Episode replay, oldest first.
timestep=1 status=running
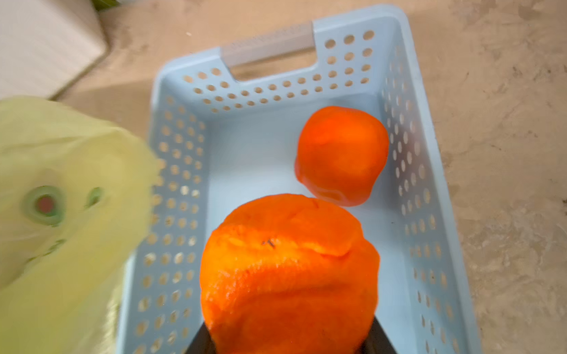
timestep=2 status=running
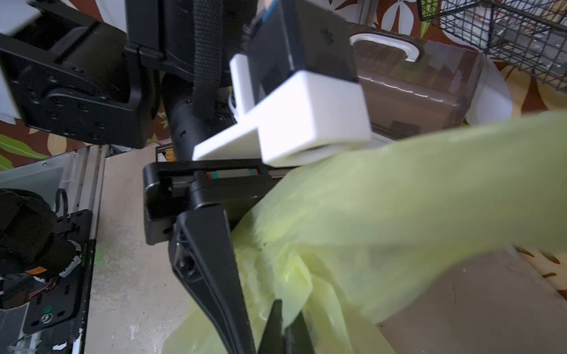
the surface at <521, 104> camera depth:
37 cm.
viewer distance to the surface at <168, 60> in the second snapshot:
14 cm.
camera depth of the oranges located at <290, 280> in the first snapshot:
7 cm.
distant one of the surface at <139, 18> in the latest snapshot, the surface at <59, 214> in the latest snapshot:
The surface at <59, 214> in the latest snapshot.
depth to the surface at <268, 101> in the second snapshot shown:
8 cm.
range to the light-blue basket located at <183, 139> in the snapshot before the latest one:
23 cm.
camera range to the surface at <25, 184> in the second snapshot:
53 cm.
